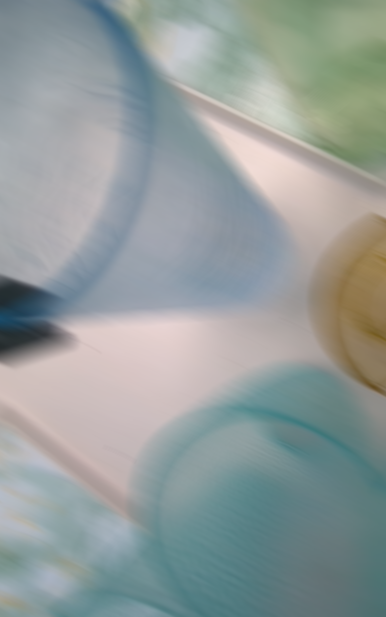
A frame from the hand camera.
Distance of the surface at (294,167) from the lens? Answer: About 204 millimeters
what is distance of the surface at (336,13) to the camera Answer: About 75 millimeters
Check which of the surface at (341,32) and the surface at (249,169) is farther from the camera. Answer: The surface at (249,169)
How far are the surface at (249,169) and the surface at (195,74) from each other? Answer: About 73 millimeters
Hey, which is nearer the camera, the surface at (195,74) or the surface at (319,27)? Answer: The surface at (319,27)
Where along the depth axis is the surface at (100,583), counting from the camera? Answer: About 141 millimeters
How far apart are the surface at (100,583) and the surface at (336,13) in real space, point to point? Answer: About 196 millimeters
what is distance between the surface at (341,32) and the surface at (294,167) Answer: About 125 millimeters
